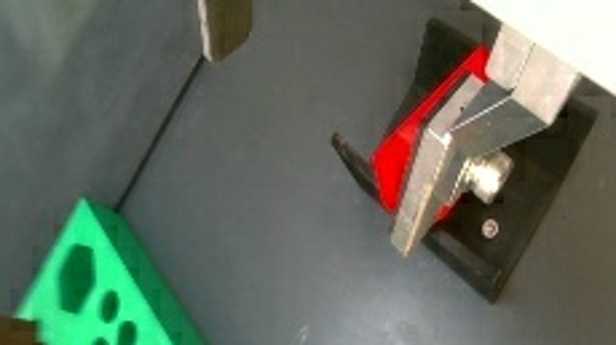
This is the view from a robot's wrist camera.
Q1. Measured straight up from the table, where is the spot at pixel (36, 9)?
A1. 115 mm

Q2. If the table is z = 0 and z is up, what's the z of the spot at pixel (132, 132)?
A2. 23 mm

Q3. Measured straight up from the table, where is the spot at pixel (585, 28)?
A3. 256 mm

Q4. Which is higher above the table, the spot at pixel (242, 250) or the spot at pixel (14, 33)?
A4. the spot at pixel (14, 33)

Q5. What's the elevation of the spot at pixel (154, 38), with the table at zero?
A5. 42 mm

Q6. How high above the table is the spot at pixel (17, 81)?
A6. 104 mm

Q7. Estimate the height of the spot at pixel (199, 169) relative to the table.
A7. 0 mm

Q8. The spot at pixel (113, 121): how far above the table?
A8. 38 mm

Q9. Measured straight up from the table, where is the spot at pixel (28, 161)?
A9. 75 mm

